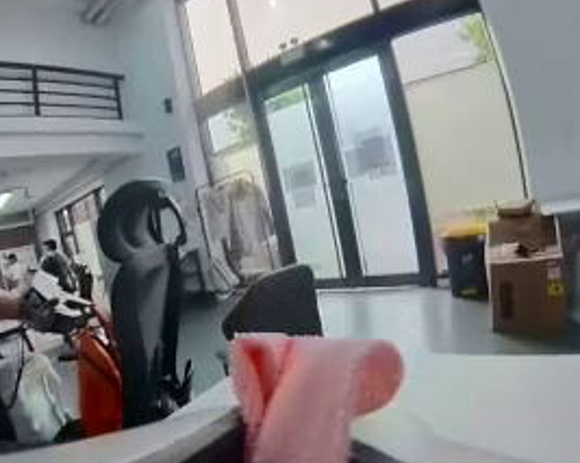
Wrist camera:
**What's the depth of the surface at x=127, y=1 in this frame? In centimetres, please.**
approx. 398.7 centimetres

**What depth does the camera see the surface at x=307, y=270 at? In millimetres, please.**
approx. 1244 millimetres

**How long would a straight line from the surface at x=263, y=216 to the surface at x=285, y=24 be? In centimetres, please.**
approx. 222.3 centimetres

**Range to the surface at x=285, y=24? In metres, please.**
approx. 3.421 metres

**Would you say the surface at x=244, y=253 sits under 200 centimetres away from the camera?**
nope

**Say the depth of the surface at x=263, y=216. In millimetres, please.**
approx. 3690 millimetres

